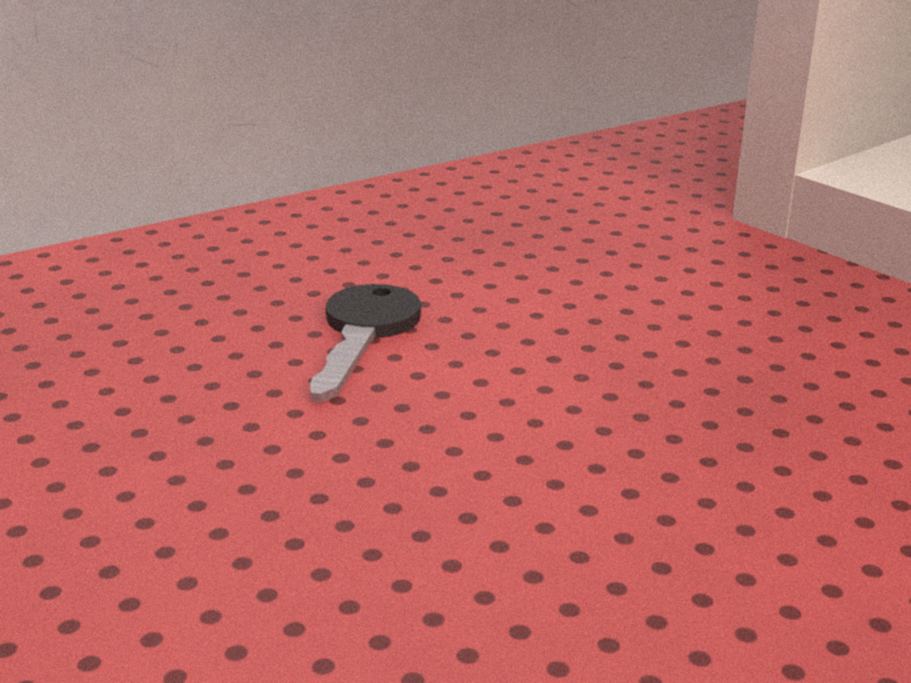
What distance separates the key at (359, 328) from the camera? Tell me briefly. Looking through the camera, the key at (359, 328) is about 0.238 metres away.
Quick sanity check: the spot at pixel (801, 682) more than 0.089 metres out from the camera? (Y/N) Y
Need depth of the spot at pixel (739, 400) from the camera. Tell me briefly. The spot at pixel (739, 400) lies at roughly 0.219 metres from the camera.
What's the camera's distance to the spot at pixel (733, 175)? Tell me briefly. Measured from the camera, the spot at pixel (733, 175) is 0.325 metres away.
